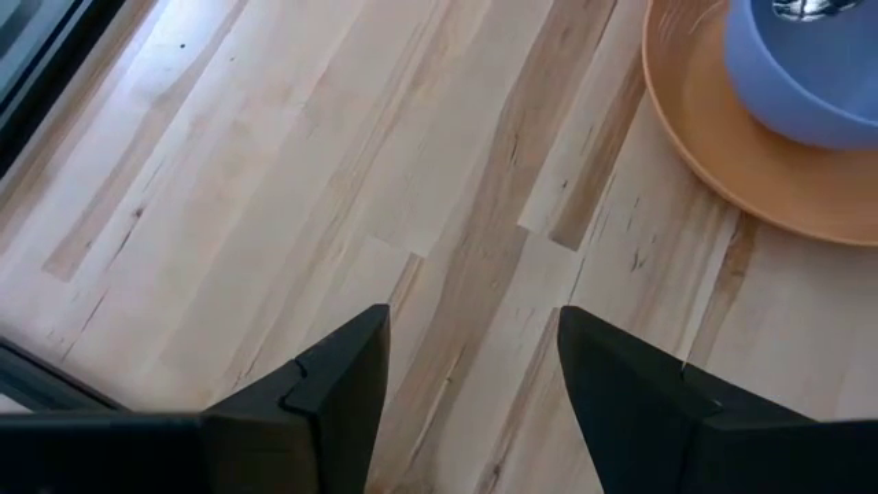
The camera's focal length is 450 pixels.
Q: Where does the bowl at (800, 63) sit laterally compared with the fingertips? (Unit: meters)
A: The lateral offset of the bowl at (800, 63) from the gripper fingertips is 0.238 m to the right.
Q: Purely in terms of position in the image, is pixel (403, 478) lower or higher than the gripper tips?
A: In the image, pixel (403, 478) appears lower than the gripper tips.
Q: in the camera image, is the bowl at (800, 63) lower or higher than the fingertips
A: In the camera image, the bowl at (800, 63) appears higher than the fingertips.
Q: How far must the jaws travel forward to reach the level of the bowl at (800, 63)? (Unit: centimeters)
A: The fingertips would draw level with the bowl at (800, 63) after a forward move of 23.6 cm.
